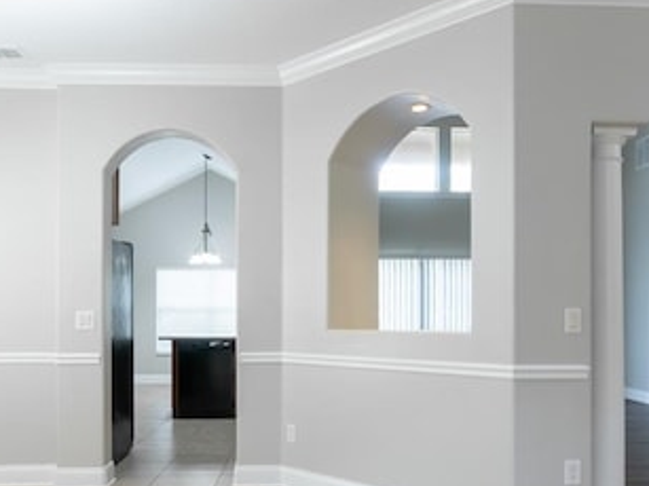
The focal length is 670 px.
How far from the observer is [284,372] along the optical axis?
462 cm

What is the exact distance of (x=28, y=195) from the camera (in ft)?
16.8

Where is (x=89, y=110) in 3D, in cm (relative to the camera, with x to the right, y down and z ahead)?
(-157, -88, 500)

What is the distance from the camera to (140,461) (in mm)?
5544

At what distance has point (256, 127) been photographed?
16.0 feet

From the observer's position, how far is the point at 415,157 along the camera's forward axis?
1007 centimetres

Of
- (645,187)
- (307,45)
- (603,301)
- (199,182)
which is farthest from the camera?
(199,182)

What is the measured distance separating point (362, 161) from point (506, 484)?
2329 mm

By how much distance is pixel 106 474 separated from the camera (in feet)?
15.7

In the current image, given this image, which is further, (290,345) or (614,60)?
(290,345)

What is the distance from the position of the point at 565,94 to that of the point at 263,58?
6.87 ft

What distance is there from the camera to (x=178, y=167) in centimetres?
1165

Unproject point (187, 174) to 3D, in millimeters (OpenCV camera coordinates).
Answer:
(-2345, -1156, 12499)

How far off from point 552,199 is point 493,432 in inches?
49.4

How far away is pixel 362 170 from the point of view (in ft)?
15.3

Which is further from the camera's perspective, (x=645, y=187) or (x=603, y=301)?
(x=645, y=187)

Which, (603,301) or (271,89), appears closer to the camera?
(603,301)

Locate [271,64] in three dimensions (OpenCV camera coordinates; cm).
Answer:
(-33, -119, 482)

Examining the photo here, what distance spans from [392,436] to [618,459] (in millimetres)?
1296

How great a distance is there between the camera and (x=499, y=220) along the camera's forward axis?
11.4 ft

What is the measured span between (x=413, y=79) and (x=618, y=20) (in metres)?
1.15

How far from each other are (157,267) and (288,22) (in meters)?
9.29

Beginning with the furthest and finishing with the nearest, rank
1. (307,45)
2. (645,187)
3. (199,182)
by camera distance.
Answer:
(199,182), (645,187), (307,45)
